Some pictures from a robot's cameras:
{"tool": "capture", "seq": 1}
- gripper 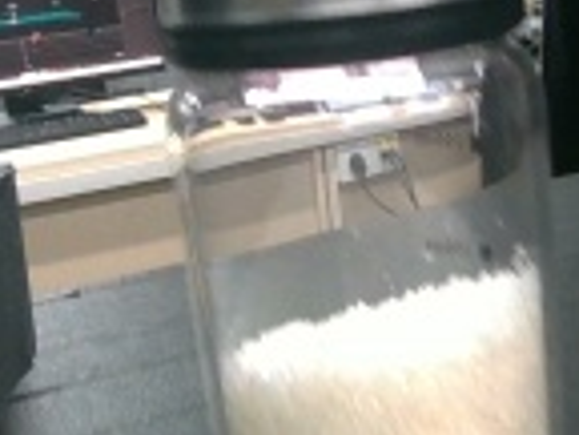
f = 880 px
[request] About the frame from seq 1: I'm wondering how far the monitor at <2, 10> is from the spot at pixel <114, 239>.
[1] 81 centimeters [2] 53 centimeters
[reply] [2]
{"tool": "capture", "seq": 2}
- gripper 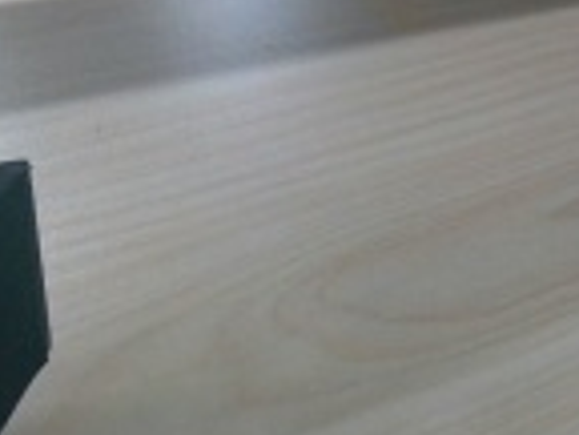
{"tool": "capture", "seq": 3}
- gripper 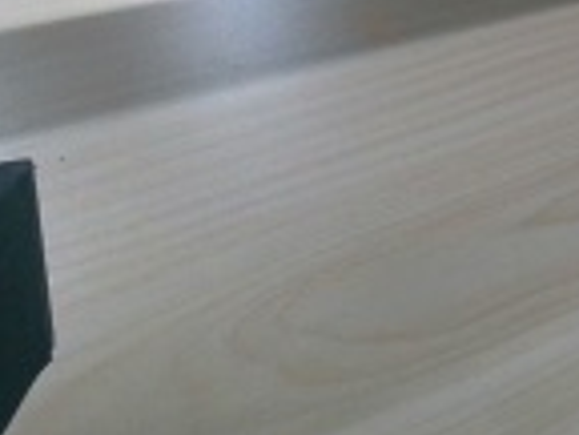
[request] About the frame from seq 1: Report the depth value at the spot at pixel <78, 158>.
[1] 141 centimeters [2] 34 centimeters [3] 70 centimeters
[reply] [1]
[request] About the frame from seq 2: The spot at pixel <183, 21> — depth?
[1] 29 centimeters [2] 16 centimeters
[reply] [1]
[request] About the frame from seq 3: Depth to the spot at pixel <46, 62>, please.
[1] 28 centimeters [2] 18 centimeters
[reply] [1]
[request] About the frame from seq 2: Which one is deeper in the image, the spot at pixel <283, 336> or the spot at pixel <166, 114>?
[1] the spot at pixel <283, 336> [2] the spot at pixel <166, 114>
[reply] [2]
